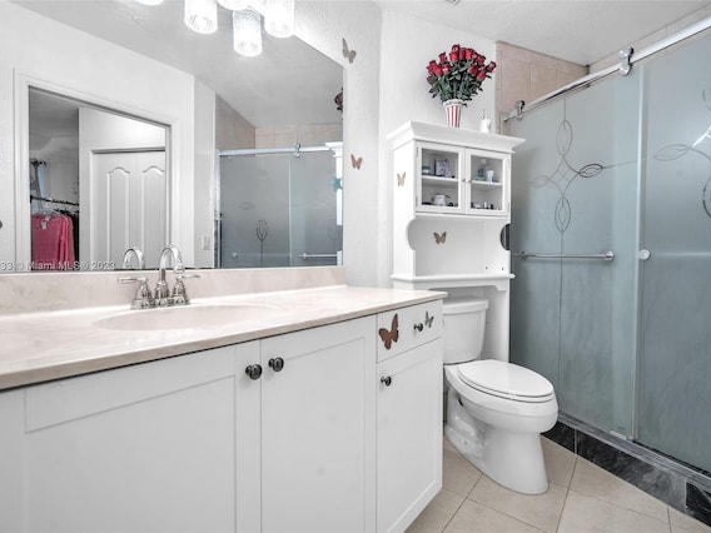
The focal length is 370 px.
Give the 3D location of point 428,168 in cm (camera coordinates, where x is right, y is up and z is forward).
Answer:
(37, 49, 184)

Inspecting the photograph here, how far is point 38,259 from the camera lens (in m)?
0.96

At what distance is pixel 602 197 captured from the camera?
1.84 m

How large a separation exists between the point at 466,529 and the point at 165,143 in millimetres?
1689

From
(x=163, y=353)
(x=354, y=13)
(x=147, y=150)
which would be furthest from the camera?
(x=354, y=13)

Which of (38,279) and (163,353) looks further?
(38,279)

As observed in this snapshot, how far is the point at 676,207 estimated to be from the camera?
1.54 metres

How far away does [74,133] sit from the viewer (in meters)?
1.01

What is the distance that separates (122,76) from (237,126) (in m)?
0.42

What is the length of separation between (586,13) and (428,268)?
1.64 metres

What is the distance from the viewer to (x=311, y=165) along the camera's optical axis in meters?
1.69

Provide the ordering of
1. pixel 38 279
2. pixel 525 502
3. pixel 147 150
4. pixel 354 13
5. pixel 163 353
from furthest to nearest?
pixel 354 13 → pixel 525 502 → pixel 147 150 → pixel 38 279 → pixel 163 353

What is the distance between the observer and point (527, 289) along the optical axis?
2225 millimetres

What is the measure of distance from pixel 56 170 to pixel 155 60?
0.48 metres

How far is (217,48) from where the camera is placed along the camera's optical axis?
1335 mm

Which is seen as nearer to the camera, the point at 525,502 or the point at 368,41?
the point at 525,502

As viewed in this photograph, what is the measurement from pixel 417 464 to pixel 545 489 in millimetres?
686

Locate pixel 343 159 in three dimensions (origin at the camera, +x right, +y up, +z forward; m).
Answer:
(-0.06, 0.51, 1.76)

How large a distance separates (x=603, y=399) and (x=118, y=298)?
84.4 inches

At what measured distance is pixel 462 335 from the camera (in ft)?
6.08

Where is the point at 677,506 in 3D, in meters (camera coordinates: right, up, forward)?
(1.22, -0.91, 1.39)

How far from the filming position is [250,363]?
737 millimetres

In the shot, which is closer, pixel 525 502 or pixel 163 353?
pixel 163 353
